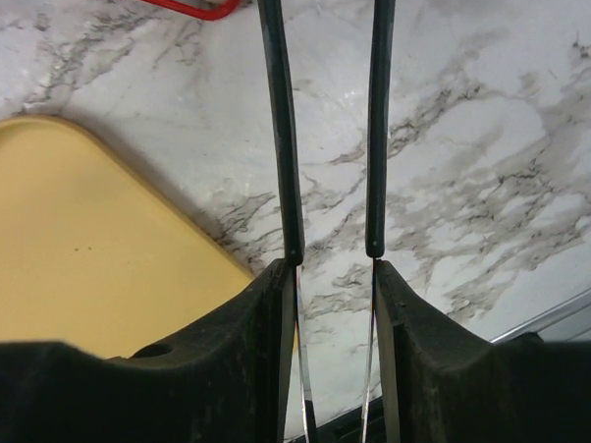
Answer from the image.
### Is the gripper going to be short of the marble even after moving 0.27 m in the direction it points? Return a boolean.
False

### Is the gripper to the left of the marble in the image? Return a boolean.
True

